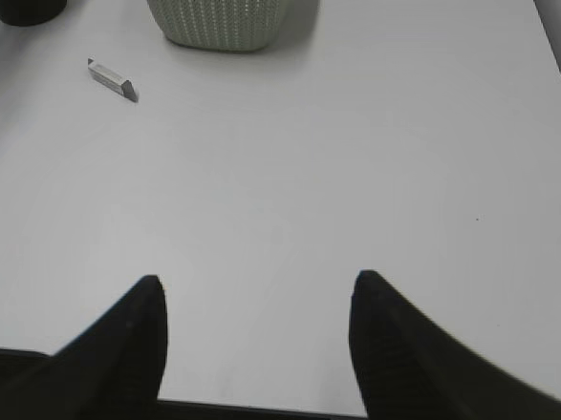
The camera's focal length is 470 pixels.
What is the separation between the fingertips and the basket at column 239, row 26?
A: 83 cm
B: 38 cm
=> B
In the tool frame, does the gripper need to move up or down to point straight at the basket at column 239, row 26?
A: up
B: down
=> A
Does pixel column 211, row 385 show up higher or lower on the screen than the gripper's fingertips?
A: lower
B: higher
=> A
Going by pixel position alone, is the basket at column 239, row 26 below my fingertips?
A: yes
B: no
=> B
